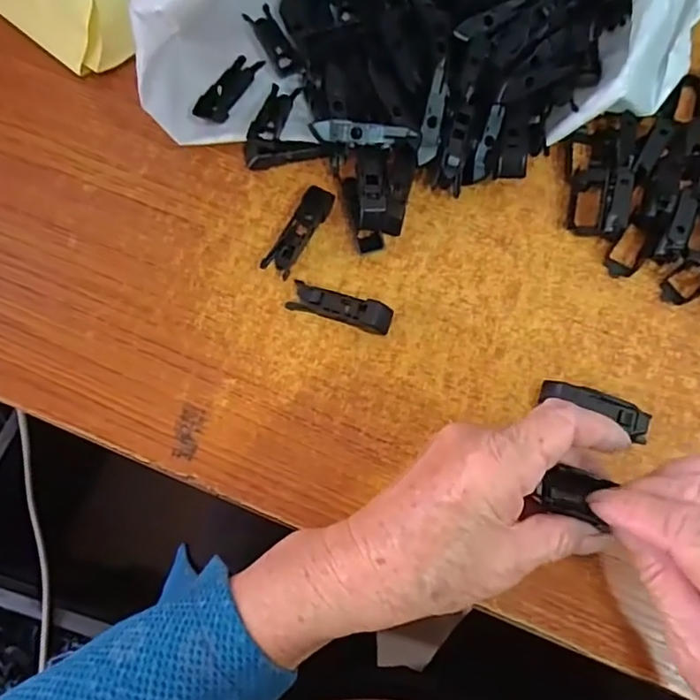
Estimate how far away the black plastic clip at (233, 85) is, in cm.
40.6
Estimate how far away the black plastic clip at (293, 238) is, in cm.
37.8
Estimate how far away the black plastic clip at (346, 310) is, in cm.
36.7
